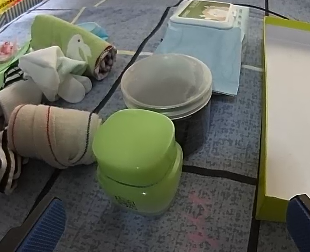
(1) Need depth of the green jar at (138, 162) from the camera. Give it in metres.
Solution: 0.148 m.
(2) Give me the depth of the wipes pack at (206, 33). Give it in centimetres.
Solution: 24.2 cm.
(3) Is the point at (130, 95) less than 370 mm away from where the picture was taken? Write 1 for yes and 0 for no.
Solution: 1
